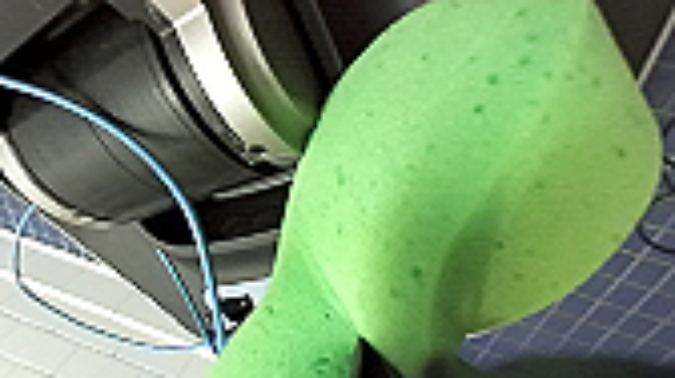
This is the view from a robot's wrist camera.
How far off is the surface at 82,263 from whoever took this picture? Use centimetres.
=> It's about 94.2 cm away.
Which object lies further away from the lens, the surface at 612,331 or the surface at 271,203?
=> The surface at 612,331 sits farther back.
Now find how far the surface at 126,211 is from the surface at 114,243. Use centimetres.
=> Somewhere around 16.8 cm.
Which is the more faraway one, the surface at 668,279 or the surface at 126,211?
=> That would be the surface at 668,279.
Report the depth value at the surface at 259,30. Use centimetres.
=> Approximately 14.3 cm.
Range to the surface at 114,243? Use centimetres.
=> 34.3 cm.
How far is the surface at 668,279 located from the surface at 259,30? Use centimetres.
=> Roughly 72.7 cm.
